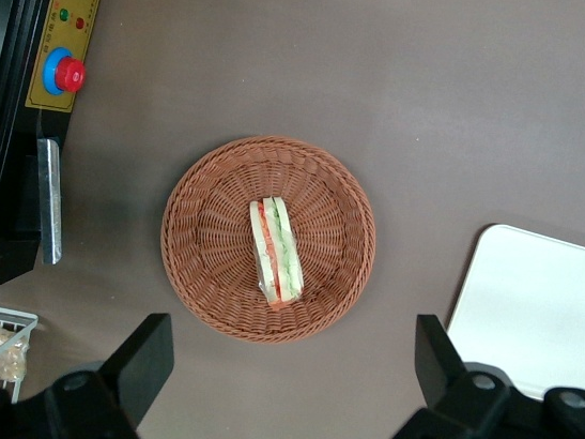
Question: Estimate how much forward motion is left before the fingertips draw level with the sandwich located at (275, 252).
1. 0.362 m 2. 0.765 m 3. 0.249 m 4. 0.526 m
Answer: 1

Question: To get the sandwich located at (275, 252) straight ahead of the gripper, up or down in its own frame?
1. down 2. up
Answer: 1

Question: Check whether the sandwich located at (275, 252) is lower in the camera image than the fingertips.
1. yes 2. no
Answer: 2

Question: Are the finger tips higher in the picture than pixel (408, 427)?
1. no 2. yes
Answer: 2

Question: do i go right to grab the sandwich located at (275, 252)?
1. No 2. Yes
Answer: 1

